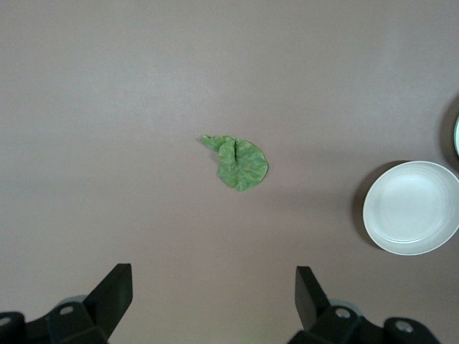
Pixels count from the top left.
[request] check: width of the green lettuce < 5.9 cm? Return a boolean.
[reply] false
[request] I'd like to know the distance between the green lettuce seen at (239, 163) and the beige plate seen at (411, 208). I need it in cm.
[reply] 36.3
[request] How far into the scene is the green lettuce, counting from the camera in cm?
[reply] 57.0
